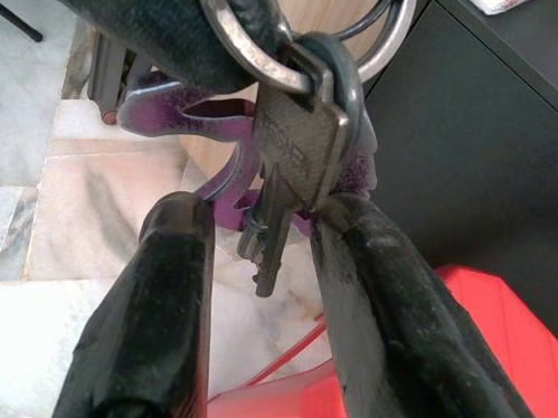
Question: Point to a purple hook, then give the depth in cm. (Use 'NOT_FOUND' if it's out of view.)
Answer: <246, 158>, 10.6 centimeters

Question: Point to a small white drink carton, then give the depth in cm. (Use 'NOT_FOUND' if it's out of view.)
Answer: NOT_FOUND

